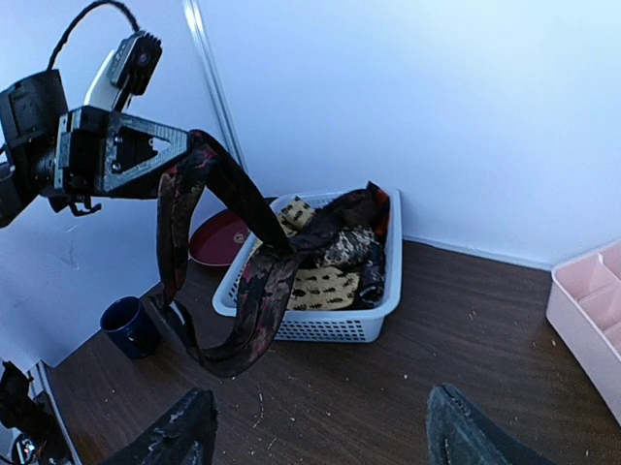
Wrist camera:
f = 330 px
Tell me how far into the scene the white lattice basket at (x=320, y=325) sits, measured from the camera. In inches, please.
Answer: 16.8
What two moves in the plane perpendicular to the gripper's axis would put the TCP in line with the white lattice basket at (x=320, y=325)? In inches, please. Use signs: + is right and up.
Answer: (0.2, -7.8)
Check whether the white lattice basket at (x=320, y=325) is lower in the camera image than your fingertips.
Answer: no
